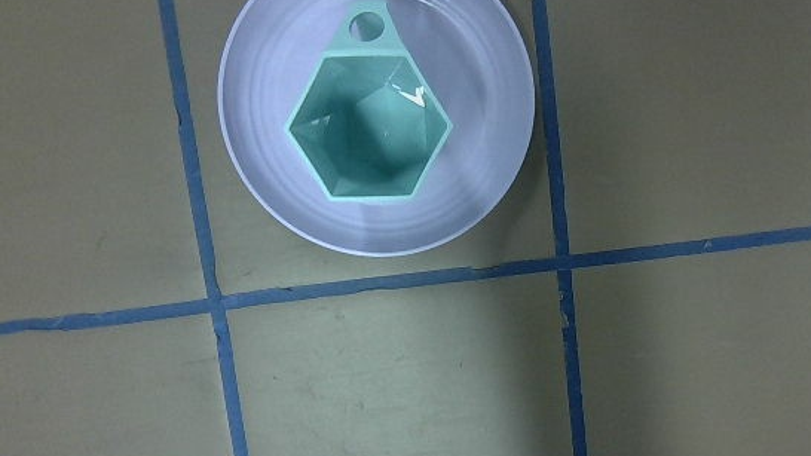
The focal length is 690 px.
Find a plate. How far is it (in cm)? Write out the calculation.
Location: (456, 28)
Endpoints: (219, 97), (533, 97)
Span in the image = 533 − 219 = 314 px
Physical span ≈ 20.0 cm
Depth = focal length × physical span ÷ span in the image = 690 × 20.0 ÷ 314 = 43.9 cm
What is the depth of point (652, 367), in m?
0.497
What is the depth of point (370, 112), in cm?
45.9
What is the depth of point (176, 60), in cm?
45.5
